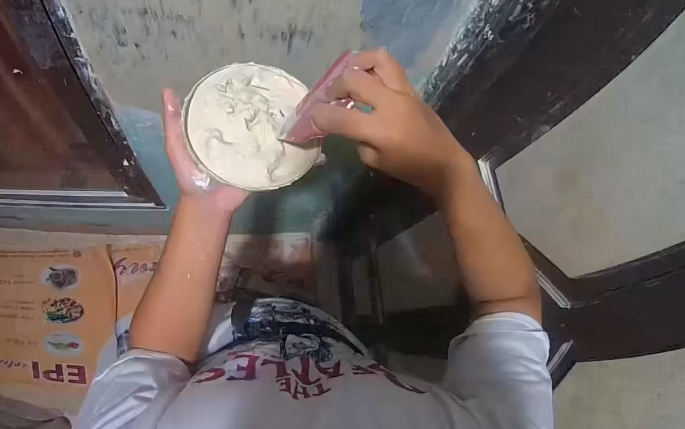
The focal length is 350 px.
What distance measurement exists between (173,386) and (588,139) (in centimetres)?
60.5

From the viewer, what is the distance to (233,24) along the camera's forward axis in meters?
0.399

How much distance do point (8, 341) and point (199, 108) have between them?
5.516 feet

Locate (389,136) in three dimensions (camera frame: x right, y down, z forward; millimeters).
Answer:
(37, -59, 264)

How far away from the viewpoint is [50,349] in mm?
1077

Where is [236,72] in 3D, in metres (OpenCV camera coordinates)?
(-0.115, -0.158, 0.351)

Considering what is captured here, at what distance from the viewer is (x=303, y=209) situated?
1.424m

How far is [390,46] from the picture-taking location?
1.629 feet

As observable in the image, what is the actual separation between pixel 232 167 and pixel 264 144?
4.2 cm

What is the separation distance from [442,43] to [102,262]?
148.4 cm

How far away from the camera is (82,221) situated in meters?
1.026

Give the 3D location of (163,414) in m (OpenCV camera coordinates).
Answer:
(-0.141, 0.179, 0.236)

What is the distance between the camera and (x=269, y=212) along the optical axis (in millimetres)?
1412

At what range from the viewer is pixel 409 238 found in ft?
2.966

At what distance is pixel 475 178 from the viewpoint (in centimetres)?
31.1

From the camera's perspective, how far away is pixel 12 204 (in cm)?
86.0

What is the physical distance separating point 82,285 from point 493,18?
5.530 ft
